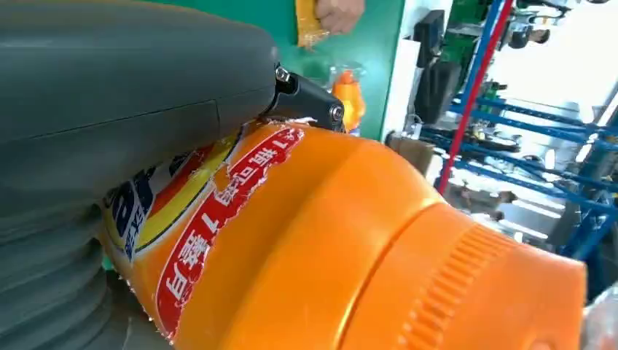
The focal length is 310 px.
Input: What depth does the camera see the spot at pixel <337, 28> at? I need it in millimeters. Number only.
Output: 472
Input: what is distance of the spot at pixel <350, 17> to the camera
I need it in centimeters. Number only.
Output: 46.3
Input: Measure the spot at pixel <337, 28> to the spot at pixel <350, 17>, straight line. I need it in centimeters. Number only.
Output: 2.6
